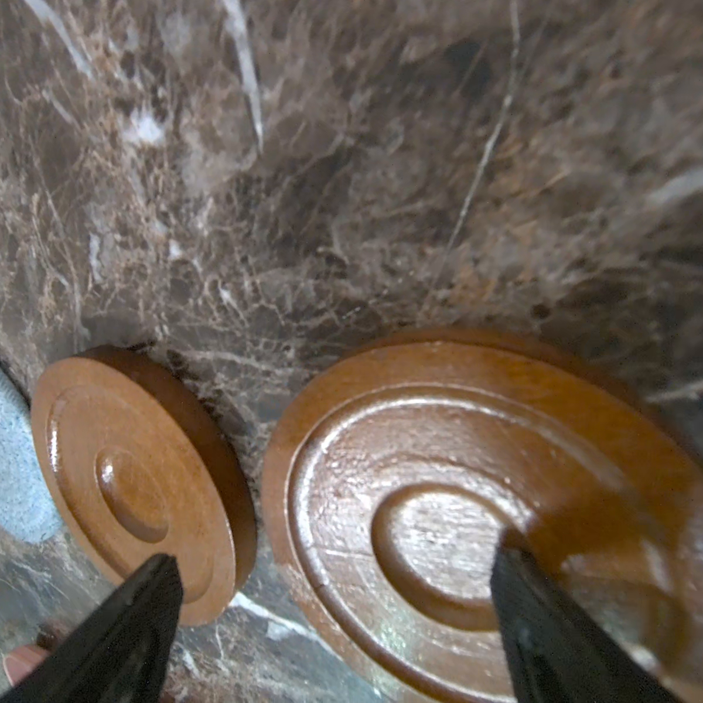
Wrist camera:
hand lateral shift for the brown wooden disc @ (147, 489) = 7.1 centimetres left
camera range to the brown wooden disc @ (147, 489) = 15.1 centimetres
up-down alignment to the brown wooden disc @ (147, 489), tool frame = 2.5 centimetres down
